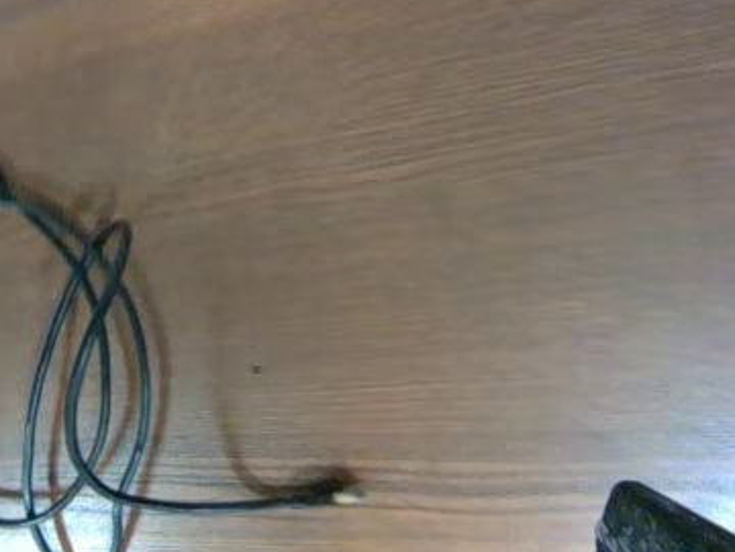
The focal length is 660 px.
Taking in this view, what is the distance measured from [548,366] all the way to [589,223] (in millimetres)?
71

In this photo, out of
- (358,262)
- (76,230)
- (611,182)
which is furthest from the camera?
(76,230)

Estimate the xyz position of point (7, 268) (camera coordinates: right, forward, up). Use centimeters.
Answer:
(-22.2, 38.2, 0.5)

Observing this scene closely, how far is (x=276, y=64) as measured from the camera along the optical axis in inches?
13.36

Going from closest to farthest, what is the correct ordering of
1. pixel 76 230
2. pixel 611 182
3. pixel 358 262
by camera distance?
1. pixel 611 182
2. pixel 358 262
3. pixel 76 230

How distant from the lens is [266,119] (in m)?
0.344

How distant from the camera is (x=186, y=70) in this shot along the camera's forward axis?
13.69 inches

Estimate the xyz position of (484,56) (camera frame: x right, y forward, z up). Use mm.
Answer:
(54, 323, 103)

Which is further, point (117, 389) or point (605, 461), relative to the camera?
point (117, 389)

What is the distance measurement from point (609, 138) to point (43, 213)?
0.306 meters

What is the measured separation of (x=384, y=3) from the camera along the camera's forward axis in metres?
0.327

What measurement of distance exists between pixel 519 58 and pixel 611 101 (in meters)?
0.045

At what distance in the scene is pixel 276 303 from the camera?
0.355m

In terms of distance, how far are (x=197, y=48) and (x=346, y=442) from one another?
0.225 m

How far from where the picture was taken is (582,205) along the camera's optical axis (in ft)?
1.063

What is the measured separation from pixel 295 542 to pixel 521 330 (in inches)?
6.80

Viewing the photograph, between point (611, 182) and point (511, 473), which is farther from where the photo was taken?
point (511, 473)

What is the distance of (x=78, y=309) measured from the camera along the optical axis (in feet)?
1.236

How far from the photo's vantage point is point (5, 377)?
39.2cm

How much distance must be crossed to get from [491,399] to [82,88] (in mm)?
279

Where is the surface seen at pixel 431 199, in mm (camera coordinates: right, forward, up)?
(30, 335, 38)

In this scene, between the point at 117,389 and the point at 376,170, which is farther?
the point at 117,389

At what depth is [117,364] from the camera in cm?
37.7
